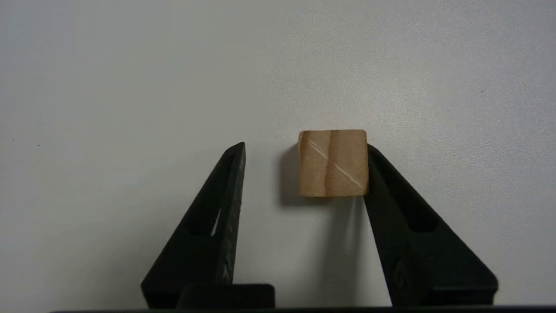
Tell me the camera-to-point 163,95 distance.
It's roughly 13.7 cm from the lens.

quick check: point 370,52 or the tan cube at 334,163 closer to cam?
The nearer one is the tan cube at 334,163.

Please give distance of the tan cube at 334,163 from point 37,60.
About 15.8 cm.

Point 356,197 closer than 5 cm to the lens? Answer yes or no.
No.

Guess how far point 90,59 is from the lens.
Around 14.1 cm.

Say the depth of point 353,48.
13.6 cm, roughly.

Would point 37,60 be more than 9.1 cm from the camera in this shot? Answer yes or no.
Yes.

